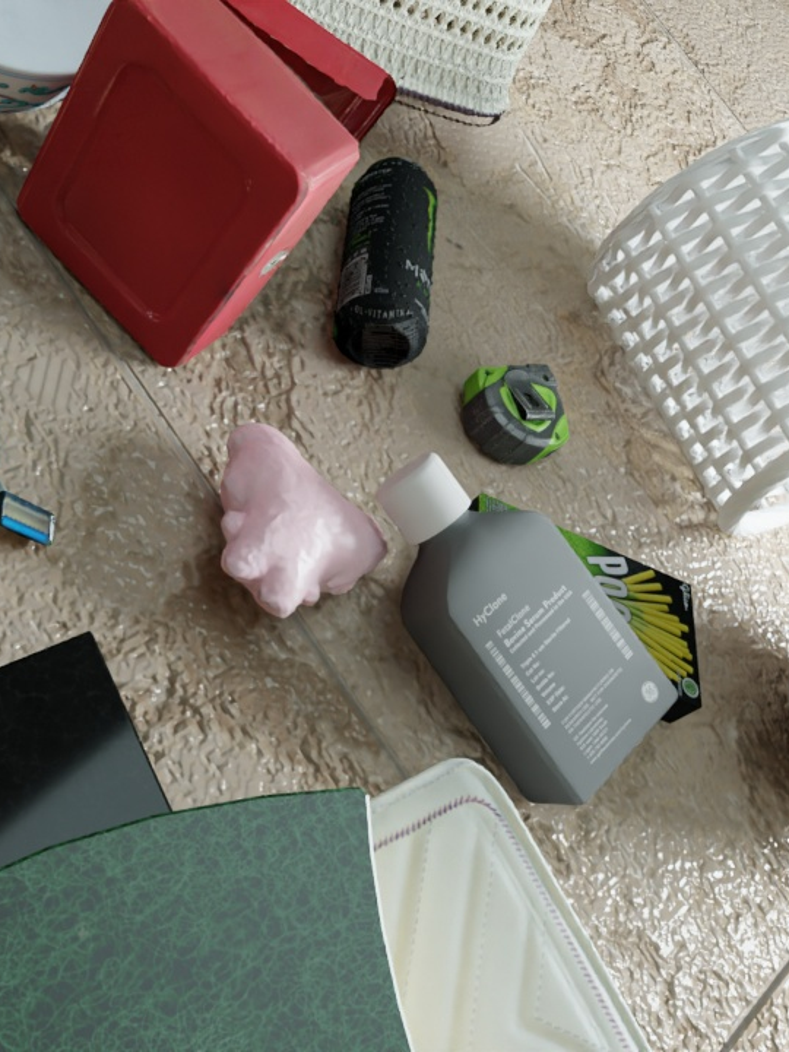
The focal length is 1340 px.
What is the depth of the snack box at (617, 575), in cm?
73.2
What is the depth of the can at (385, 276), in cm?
77.2
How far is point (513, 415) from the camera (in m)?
0.76
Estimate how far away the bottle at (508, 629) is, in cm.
65.2
